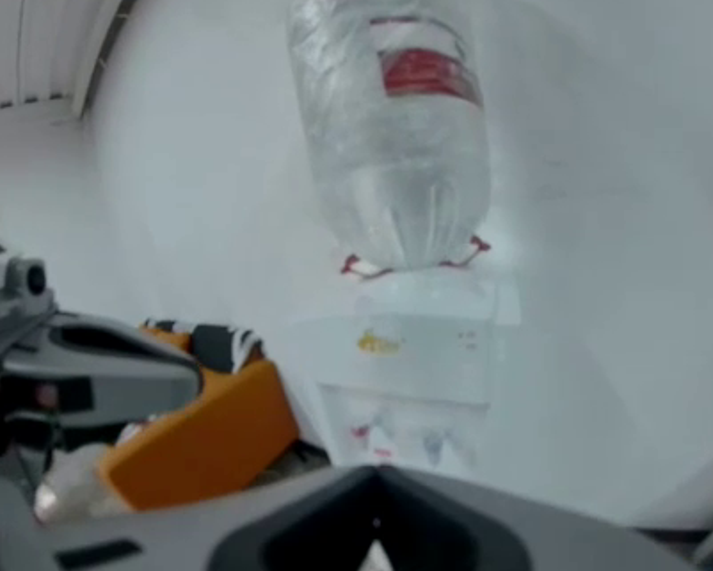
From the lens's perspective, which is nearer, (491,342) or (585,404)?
(491,342)

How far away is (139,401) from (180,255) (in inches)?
52.08

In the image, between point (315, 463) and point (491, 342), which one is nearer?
point (491, 342)

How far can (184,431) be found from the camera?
2.136 ft

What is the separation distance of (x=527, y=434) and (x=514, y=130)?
640 millimetres

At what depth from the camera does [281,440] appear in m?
0.959

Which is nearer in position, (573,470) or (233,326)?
(573,470)

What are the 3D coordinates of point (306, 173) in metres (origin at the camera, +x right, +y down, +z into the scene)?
(-0.127, -0.287, 0.676)

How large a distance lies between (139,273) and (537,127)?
2.238m

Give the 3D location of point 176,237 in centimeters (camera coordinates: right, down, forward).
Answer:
(-84.1, -25.0, 116.1)

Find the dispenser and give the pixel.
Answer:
(415, 353)

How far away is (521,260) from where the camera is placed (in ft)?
1.441

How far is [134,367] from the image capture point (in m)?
0.105

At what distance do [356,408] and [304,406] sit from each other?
663 millimetres

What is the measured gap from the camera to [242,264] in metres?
0.917

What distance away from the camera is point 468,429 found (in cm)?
29.9

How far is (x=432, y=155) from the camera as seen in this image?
0.289m

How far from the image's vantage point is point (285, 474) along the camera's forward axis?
99.0 cm
